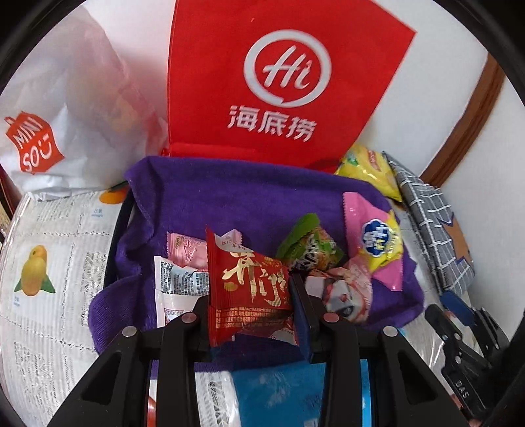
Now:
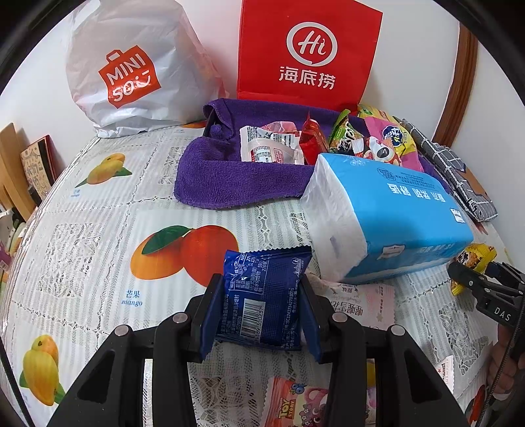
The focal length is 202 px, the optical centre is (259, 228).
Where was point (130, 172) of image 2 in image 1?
[54, 289]
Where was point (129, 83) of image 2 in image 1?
[34, 149]
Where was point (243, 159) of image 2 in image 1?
[158, 310]
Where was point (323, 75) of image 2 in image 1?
[298, 120]
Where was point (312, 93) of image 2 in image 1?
[277, 145]
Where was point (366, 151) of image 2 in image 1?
hidden
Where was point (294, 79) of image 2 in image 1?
[250, 126]
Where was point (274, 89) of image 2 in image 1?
[219, 140]
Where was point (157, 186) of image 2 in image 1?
[80, 327]
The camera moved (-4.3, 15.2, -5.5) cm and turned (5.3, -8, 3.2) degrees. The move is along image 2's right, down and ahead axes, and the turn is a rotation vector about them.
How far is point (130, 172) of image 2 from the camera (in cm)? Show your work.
In image 1: (54, 289)
Lens distortion: too large to triangulate
Depth by eye ≈ 19.3 cm
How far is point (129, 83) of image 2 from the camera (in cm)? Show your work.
In image 1: (34, 149)
Lens distortion: too large to triangulate
Depth by eye ≈ 19.1 cm
